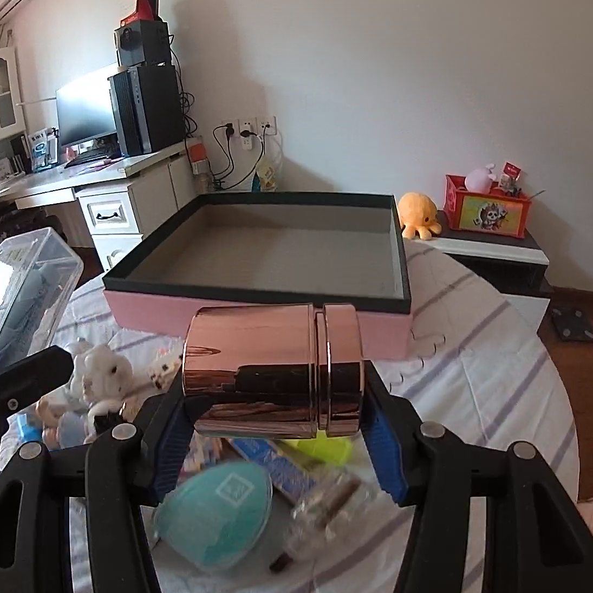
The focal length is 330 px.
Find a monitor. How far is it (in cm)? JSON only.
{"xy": [84, 106], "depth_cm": 133.1}
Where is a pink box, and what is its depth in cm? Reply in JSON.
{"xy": [315, 248], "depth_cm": 41.6}
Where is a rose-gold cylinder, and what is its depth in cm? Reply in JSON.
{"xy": [261, 371], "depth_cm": 9.2}
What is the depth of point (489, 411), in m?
0.193
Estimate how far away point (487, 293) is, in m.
0.305
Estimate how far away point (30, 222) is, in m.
1.393
